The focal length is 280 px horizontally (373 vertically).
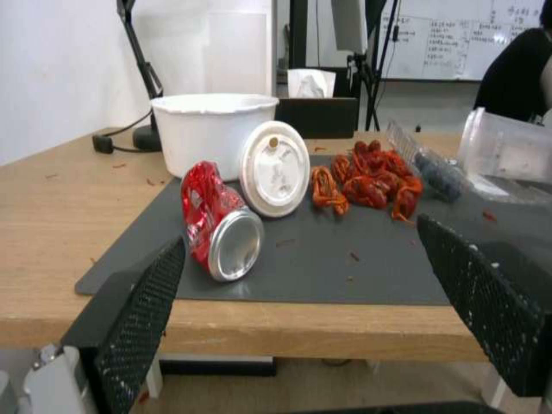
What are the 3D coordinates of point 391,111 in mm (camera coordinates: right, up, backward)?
(1132, 718, -2723)

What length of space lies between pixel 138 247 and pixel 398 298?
0.874ft

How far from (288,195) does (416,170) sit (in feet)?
0.66

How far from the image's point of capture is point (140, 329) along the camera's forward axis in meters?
0.08

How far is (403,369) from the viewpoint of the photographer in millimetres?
1179

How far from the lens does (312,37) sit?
8.229 feet

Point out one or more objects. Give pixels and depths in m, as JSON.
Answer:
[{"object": "can", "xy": [221, 230], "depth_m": 0.233}]

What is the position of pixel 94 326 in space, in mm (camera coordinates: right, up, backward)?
(-46, -22, -71)

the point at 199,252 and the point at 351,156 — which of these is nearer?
the point at 199,252

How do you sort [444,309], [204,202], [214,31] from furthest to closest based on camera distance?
[214,31], [204,202], [444,309]

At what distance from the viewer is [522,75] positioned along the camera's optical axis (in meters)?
1.55

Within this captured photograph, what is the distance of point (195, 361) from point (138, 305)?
119.5 cm

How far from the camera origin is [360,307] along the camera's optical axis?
0.23 meters

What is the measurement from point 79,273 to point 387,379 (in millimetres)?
1189

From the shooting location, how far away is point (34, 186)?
0.46 metres

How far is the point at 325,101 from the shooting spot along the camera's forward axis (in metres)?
0.71

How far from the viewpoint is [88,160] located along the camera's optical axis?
0.57 metres

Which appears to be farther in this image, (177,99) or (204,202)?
(177,99)
